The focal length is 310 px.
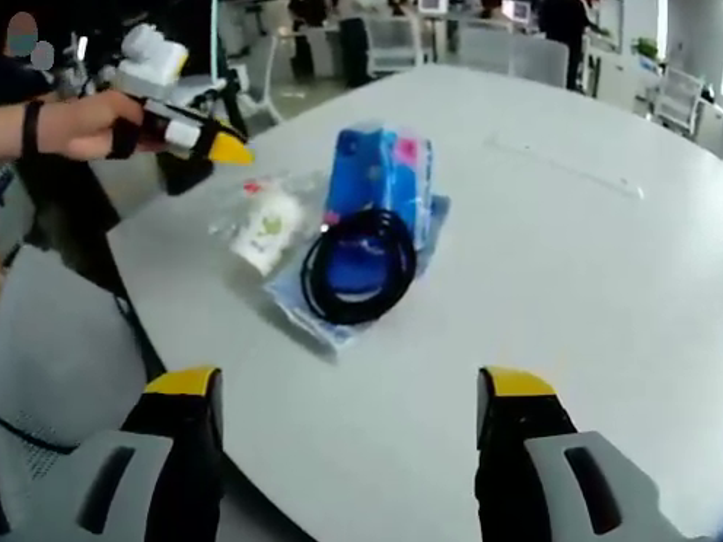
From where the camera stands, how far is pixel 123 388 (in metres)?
0.23

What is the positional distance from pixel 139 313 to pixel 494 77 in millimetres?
1119

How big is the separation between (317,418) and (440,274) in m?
0.18

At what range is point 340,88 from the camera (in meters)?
3.28

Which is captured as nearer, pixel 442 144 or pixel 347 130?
pixel 347 130

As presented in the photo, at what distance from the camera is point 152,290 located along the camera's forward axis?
1.047 feet

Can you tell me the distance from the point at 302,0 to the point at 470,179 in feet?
15.51

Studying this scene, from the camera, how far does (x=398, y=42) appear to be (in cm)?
208.1

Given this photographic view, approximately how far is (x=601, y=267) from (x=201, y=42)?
0.74 m

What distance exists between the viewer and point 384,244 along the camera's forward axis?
292 mm

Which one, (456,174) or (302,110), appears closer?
(456,174)

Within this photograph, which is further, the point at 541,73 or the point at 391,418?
the point at 541,73

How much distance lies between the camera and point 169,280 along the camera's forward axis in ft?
1.08

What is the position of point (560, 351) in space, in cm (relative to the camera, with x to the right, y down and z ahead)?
(17.5, 7.7, 22.6)

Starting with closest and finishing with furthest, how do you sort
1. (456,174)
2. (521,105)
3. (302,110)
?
(456,174) → (521,105) → (302,110)

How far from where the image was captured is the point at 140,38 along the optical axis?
173mm

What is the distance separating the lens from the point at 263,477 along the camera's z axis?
18.5 centimetres

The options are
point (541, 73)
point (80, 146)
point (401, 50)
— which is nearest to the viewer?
point (80, 146)

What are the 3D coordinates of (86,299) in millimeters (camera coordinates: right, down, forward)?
(-322, 48, 258)

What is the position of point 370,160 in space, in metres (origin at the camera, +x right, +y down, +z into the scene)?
(0.011, -0.116, 0.314)

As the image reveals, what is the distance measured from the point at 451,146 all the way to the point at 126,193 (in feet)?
6.03

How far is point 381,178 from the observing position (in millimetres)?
306

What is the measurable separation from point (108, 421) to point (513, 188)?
0.56 meters
